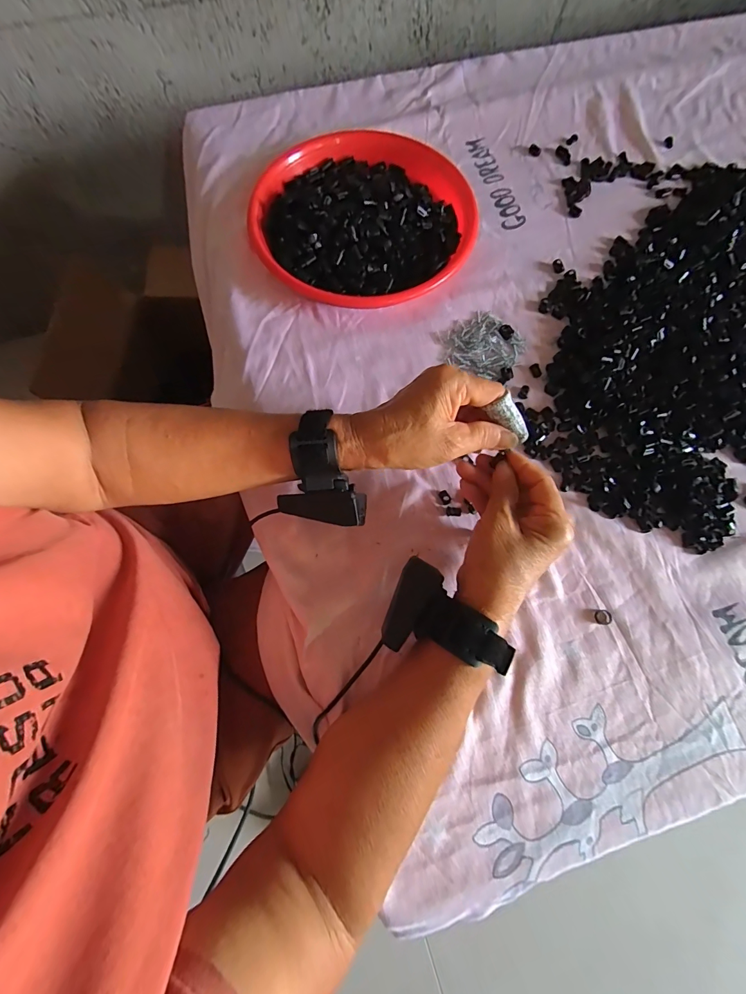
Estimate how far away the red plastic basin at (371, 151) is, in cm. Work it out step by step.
Edges: (246, 219), (478, 219)
True size ≈ 27.0 cm
Size in pixels = 478 - 246 = 232 px
Focal length ≈ 390 px
Distance from the camera = focal length * true size / size in pixels = 390 * 27.0 / 232 = 45.4 cm
